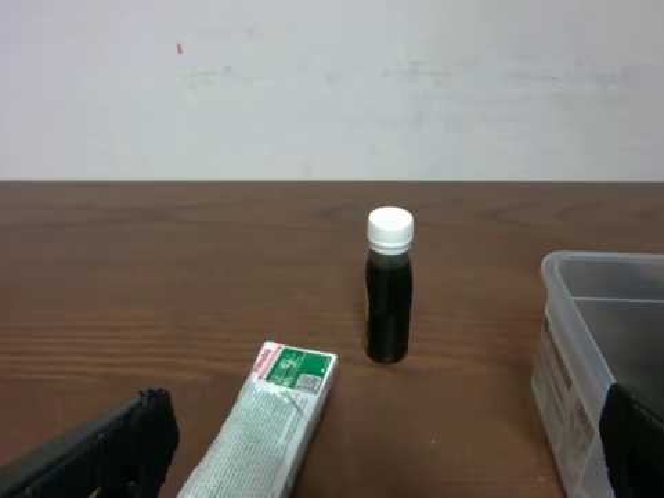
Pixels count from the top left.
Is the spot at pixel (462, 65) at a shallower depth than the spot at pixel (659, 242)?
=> No.
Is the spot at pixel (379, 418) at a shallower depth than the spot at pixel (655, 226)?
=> Yes.
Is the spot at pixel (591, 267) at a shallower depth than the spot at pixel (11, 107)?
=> Yes.
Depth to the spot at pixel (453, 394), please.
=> Approx. 30.5cm.
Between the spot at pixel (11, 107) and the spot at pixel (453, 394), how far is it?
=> Approx. 62.8cm.
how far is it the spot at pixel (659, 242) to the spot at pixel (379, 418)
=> Approx. 38.7cm.
